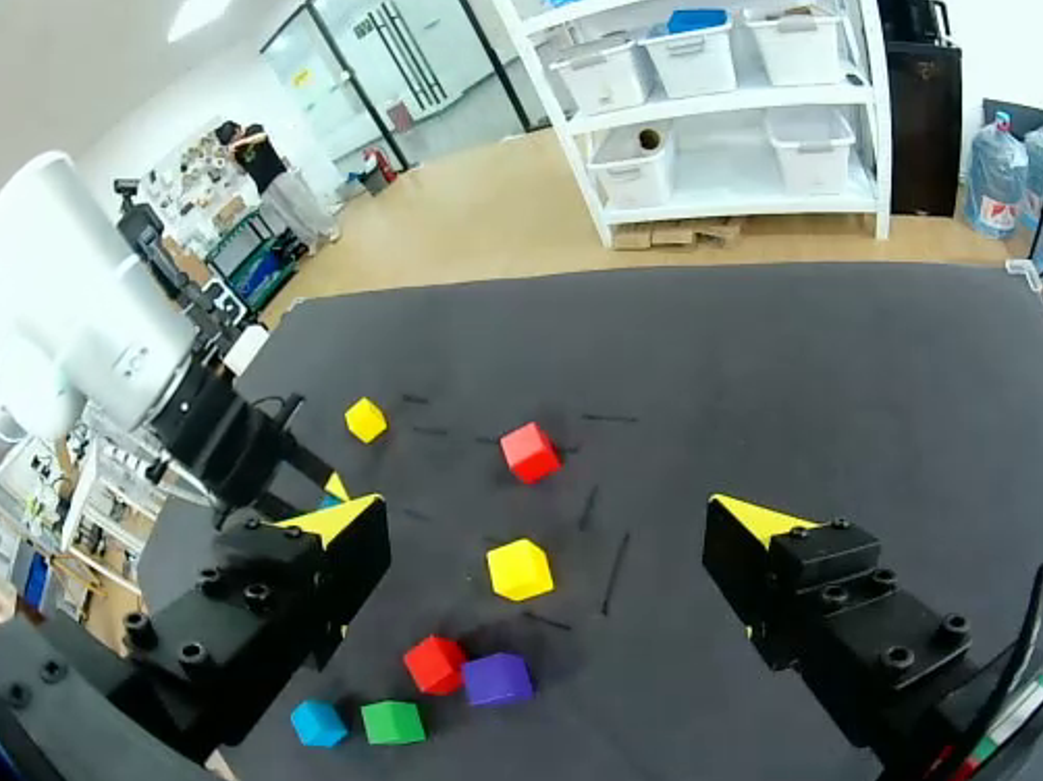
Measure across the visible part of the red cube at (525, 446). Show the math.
Actual size ≈ 4.1 cm
Edges: (517, 429), (541, 477)
Size in the image = sqrt((541 - 517)^2 + (477 - 429)^2) = 54 px
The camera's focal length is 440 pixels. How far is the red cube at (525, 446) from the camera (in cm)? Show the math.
Distance = focal length * actual size / size in the image = 440 * 4.1 / 54 = 33.4 cm
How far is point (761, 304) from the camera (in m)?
0.36
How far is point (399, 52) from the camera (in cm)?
311.9
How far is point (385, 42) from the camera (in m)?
3.05
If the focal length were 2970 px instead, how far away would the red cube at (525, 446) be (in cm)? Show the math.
Distance = focal length * actual size / size in the image = 2970 * 4.1 / 54 = 225.5 cm
